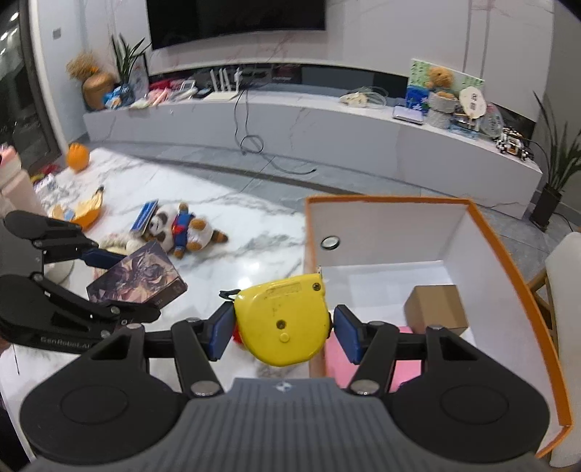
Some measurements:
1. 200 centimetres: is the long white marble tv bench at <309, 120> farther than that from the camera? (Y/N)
N.
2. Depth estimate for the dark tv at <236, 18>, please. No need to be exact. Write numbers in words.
One hundred six centimetres.
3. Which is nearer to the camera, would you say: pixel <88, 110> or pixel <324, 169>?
Pixel <324, 169>.
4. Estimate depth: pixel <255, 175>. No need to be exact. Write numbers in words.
One hundred thirty centimetres.
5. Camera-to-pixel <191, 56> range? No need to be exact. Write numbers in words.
One hundred thirty-nine centimetres.
